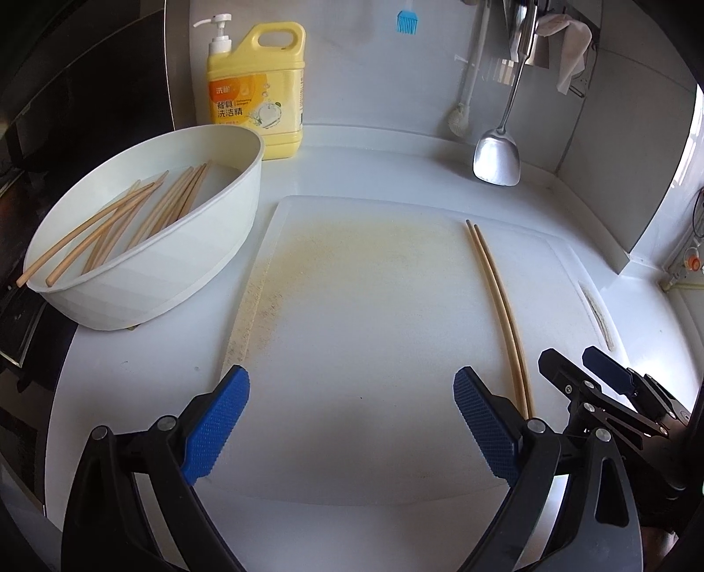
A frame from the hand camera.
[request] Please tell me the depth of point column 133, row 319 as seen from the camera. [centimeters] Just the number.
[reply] 15.3
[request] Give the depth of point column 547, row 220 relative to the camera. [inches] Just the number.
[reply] 13.7
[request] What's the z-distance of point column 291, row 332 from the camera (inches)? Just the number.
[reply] 6.8
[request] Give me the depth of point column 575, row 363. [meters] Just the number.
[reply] 0.172
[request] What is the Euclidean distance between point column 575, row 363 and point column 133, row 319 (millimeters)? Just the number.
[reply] 364
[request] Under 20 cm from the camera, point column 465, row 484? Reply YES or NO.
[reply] YES
